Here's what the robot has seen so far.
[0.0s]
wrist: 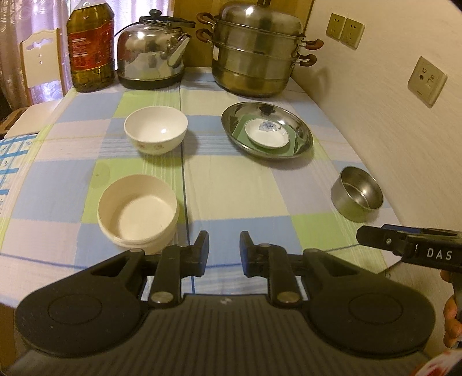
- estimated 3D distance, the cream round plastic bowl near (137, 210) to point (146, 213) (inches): 0.6
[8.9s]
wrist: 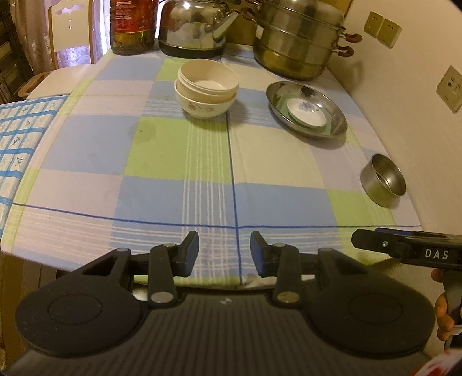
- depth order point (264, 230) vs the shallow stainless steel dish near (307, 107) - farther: shallow stainless steel dish near (307, 107)
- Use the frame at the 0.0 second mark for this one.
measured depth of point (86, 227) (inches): 11.4
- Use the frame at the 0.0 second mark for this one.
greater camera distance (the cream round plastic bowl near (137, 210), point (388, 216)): point (388, 216)
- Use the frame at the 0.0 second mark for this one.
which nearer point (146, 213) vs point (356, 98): point (146, 213)
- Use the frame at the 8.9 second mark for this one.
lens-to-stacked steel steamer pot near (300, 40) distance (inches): 19.2
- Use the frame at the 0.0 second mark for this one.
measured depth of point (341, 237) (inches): 13.7
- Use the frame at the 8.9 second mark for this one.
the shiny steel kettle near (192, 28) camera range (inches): 20.0
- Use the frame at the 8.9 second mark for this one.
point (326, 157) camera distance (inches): 16.8
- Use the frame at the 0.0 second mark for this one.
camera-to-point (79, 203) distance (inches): 12.3
